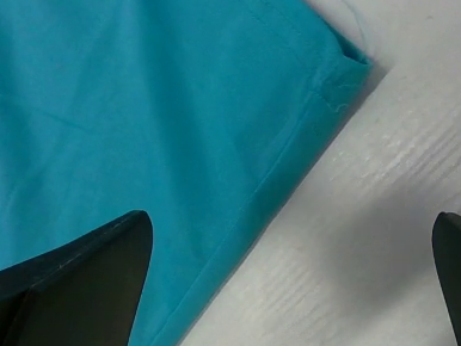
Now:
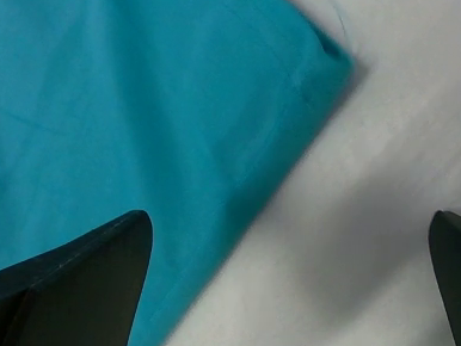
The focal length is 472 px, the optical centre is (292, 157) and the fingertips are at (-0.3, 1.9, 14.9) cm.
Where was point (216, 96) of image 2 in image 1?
[241, 96]
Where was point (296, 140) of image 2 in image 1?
[317, 136]
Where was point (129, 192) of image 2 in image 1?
[158, 186]
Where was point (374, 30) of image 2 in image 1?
[390, 34]
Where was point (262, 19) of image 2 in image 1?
[285, 24]
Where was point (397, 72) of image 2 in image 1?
[411, 73]
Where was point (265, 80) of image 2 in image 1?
[288, 81]
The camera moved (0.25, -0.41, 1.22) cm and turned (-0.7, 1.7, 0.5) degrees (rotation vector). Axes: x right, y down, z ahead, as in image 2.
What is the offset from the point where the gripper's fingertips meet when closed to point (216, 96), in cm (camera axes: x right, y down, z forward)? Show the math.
Same point in image 1: (241, 96)
Lens distortion: small
Corrected for the turn = (241, 96) rotated by (0.7, -1.7, -0.5) degrees = (226, 90)
Shift in x = 226 − 216 = 10 px
Pixels from centre = 226 − 292 = -66 px
Depth = (focal length × move right − pixels from centre × move ahead) ÷ shift = (472 × 0.25 − (-66) × 1.22) ÷ 10 = (118 − (-80.52)) ÷ 10 = 198.52 ÷ 10 = 19.9 cm
Right of the camera = (x − centre x) × depth ÷ focal length = (216 − 292) × 19.9 ÷ 472 = -3.2 cm
Down from the camera = (y − centre y) × depth ÷ focal length = (96 − 157) × 19.9 ÷ 472 = -2.6 cm
Offset = (right, down, depth) − fingertips = (-3.2, -2.6, 19.9) − (-0.3, 1.9, 14.9) = (-2.9, -4.5, 5.0) cm
Would closing now pinch that exact spot? no
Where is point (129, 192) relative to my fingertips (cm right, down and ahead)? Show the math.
Same point in image 1: (158, 186)
Lens distortion: small
Corrected for the turn = (158, 186) rotated by (0.7, -1.7, -0.5) degrees = (143, 182)
Shift in x = 143 − 129 = 14 px
Pixels from centre = 143 − 292 = -149 px
Depth = (focal length × move right − pixels from centre × move ahead) ÷ shift = (472 × 0.25 − (-149) × 1.22) ÷ 14 = (118 − (-181.78)) ÷ 14 = 299.78 ÷ 14 = 21.4 cm
Right of the camera = (x − centre x) × depth ÷ focal length = (129 − 292) × 21.4 ÷ 472 = -7.4 cm
Down from the camera = (y − centre y) × depth ÷ focal length = (192 − 157) × 21.4 ÷ 472 = 1.6 cm
Offset = (right, down, depth) − fingertips = (-7.4, 1.6, 21.4) − (-0.3, 1.9, 14.9) = (-7.1, -0.3, 6.5) cm
Would closing now pinch that exact spot? no
